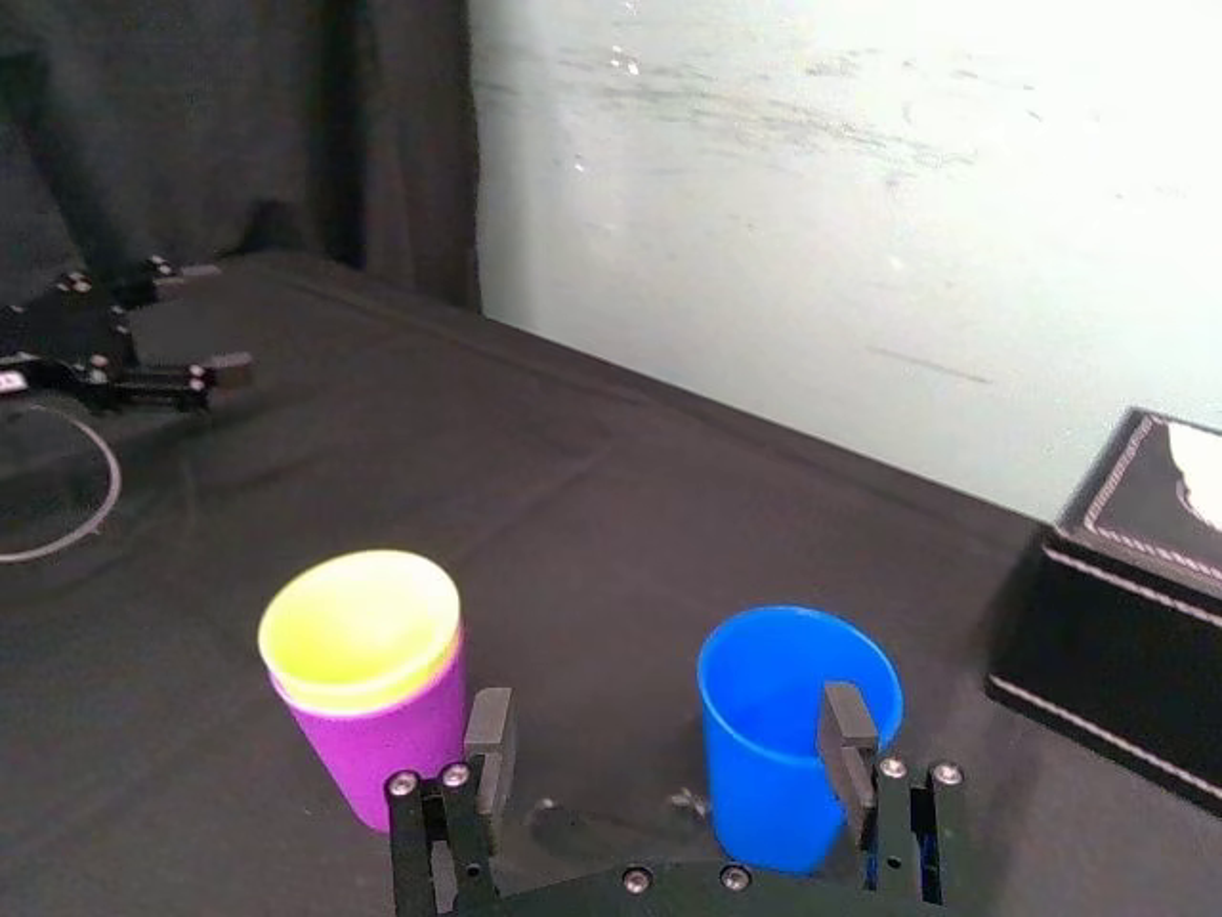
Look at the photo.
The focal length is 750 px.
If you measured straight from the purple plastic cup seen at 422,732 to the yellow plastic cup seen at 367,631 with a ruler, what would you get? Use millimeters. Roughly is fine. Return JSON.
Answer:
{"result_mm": 50}
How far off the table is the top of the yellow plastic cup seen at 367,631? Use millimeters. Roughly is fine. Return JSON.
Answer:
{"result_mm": 93}
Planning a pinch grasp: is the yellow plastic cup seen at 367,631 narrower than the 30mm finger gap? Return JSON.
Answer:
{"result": false}
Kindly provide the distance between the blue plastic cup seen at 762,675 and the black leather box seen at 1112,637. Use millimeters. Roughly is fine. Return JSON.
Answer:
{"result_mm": 134}
